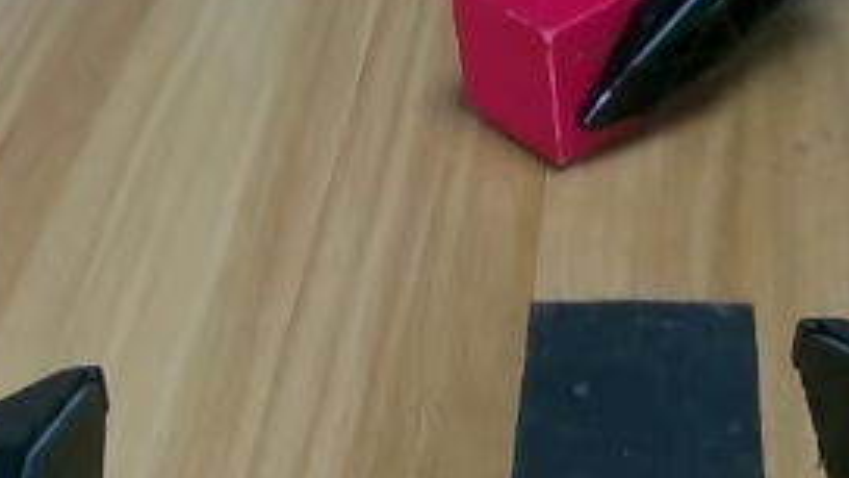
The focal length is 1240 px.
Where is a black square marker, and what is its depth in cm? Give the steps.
Pixel: (638, 407)
Edge pixels: (522, 403), (756, 403)
Size in pixels = 756 - 522 = 234 px
True size ≈ 4.8 cm
Depth = focal length × true size / size in pixels = 1240 × 4.8 / 234 = 25.4 cm
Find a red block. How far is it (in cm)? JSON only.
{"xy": [541, 10], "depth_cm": 29.5}
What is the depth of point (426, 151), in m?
0.34
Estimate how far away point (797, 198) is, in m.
0.29
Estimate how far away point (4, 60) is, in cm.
41.5
